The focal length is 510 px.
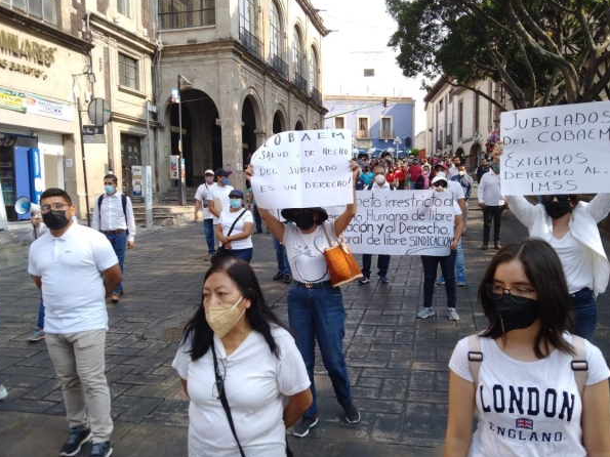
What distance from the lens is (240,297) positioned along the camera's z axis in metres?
2.21

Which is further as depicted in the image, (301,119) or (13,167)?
(301,119)

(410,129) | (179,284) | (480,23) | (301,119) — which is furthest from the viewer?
(410,129)

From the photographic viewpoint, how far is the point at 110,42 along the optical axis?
19.1 metres

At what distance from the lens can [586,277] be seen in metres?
3.40

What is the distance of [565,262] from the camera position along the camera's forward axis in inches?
135

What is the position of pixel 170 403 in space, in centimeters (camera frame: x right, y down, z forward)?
(-108, 141, 414)

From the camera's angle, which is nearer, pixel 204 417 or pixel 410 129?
pixel 204 417

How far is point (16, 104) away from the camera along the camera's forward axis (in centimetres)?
1488

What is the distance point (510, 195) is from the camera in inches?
148

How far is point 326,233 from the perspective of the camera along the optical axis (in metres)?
3.64

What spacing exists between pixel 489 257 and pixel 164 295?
6.23 m

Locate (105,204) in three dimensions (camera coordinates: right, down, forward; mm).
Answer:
(-2924, -352, 7564)

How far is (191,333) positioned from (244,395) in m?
0.41

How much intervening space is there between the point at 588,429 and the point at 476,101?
1790 inches

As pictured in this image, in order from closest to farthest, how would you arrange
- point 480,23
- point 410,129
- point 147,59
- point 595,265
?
point 595,265, point 480,23, point 147,59, point 410,129

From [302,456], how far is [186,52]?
2194 cm

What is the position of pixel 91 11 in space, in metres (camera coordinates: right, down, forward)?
(-7.38, -7.50, 17.96)

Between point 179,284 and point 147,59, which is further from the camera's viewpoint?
point 147,59

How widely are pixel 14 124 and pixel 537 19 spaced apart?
51.8ft

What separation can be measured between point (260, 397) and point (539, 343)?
1085mm

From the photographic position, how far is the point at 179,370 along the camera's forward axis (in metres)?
2.30

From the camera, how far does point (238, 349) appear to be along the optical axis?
217 centimetres
